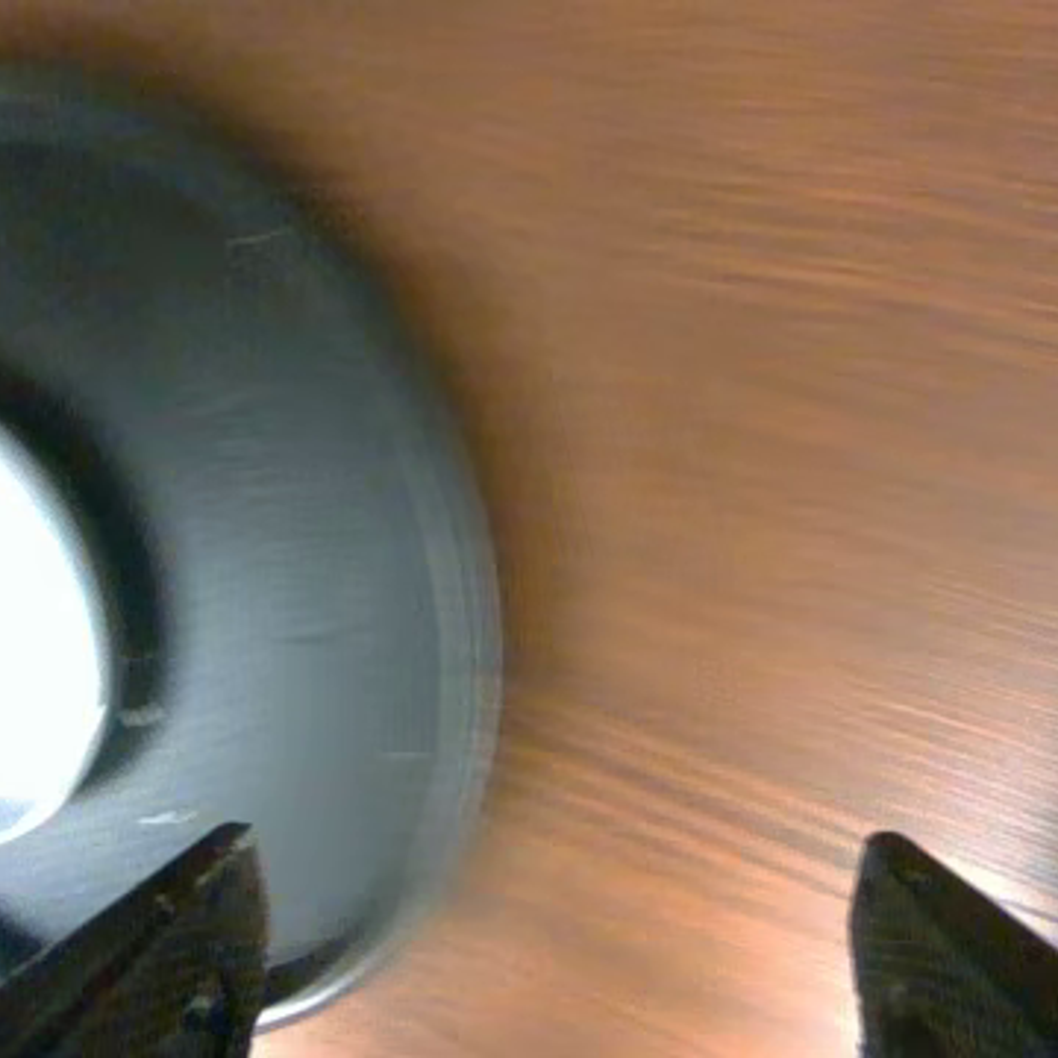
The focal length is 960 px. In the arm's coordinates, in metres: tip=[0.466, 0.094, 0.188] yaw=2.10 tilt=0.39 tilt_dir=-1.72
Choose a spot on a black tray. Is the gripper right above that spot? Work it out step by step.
Black tray: at (13, 236)
Where the gripper would land: (753, 526)
Gap right in the picture: about -0.262 m
Gap up in the picture: about 0.088 m
Picture right, in the arm's axes = (cos(yaw), sin(yaw)) = (cos(2.10), sin(2.10)) = (-0.505, 0.863)
Picture up, in the arm's axes = (-sin(yaw), cos(yaw)) = (-0.863, -0.505)
Move = gap right * picture right + gap up * picture up = -0.262 * (-0.505, 0.863) + 0.088 * (-0.863, -0.505) = (0.056, -0.271) m
New position = tip + move = (0.466, 0.094) + (0.056, -0.271) = (0.522, -0.177) m
Distance to move = sqrt(0.056^2 + (-0.271)^2) = 0.277 m
Lined up (within 0.02 m)? 0.277 >= 0.02, so no
